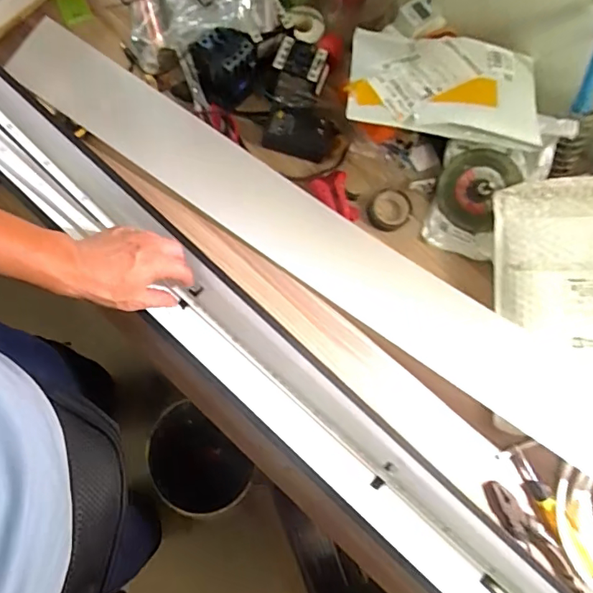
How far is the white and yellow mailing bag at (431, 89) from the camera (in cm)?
61.1
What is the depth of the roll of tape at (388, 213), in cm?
64.4
